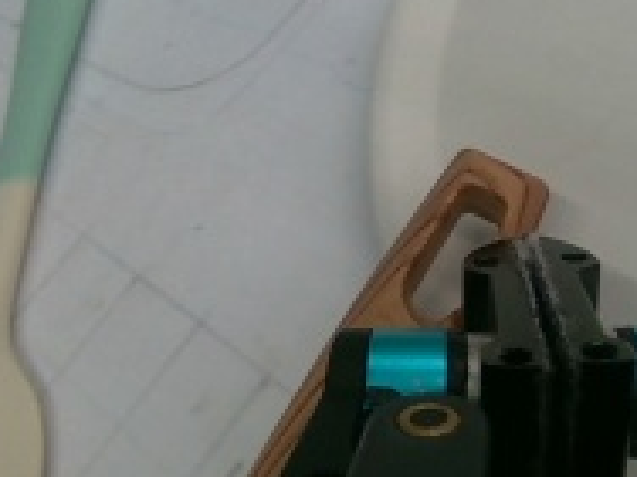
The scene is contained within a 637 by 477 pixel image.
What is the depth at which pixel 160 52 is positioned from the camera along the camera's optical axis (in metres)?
0.187

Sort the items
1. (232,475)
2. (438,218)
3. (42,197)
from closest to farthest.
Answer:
1. (438,218)
2. (232,475)
3. (42,197)

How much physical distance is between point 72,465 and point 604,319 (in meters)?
0.102

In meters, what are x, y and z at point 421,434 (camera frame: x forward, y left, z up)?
(0.063, -0.009, -0.017)

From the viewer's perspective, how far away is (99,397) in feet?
0.492

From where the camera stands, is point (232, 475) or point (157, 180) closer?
point (232, 475)

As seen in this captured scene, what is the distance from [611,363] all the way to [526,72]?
75 mm

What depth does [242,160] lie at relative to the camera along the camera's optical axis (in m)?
0.162

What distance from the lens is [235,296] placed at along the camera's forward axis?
0.147 metres

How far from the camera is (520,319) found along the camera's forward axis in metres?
0.077

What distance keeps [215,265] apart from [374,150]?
0.041m

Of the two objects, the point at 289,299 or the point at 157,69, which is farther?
the point at 157,69

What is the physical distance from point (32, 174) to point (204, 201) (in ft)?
0.145

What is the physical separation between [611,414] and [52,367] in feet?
0.396

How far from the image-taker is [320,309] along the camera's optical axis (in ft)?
0.454

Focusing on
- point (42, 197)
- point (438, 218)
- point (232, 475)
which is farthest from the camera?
point (42, 197)

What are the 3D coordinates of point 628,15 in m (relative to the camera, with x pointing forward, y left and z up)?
(0.125, -0.055, 0.040)

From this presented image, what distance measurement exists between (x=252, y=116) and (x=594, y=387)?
0.114 metres

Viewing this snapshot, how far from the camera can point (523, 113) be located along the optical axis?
4.95 inches

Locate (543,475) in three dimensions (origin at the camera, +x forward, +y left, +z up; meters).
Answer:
(0.073, -0.023, -0.025)

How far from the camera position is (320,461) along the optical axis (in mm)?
71

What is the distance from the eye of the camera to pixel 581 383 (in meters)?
0.069

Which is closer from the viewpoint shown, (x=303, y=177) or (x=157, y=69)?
(x=303, y=177)
